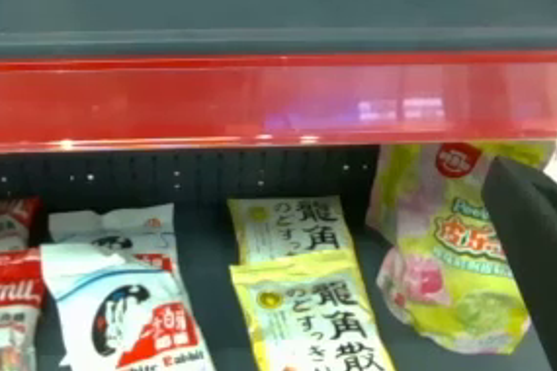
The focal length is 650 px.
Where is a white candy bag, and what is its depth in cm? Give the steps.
Pixel: (137, 348)
Opposite edges: (67, 356), (192, 316)
Span in the image = sqrt((192 - 67)^2 + (356 - 316)^2) = 131 px
Real span ≈ 11.8 cm
Depth = focal length * real span / span in the image = 650 * 11.8 / 131 = 58.5 cm
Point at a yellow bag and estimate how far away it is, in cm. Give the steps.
Pixel: (323, 358)
Opposite edges: (257, 360), (377, 329)
Span in the image = sqrt((377 - 257)^2 + (360 - 329)^2) = 124 px
Real span ≈ 12.0 cm
Depth = focal length * real span / span in the image = 650 * 12.0 / 124 = 62.9 cm
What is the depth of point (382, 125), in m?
0.283
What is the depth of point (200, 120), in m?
0.277
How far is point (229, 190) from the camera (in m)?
0.740
